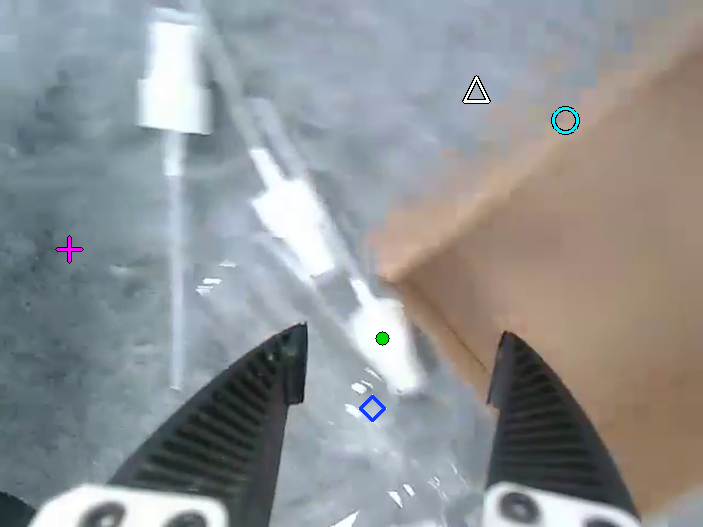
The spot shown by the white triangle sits 197 millimetres from the camera.
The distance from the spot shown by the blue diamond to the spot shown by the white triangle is 148 millimetres.
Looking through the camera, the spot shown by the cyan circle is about 200 millimetres away.
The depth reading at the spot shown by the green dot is 215 millimetres.
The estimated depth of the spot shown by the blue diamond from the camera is 234 millimetres.
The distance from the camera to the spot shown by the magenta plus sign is 210 millimetres.
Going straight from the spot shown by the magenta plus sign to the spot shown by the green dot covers 138 millimetres.
